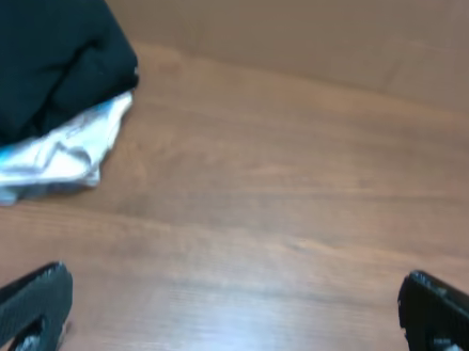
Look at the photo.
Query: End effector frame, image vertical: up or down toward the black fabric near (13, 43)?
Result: up
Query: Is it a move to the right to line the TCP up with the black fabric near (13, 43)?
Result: No
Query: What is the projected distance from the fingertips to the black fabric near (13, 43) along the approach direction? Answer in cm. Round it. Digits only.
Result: 29
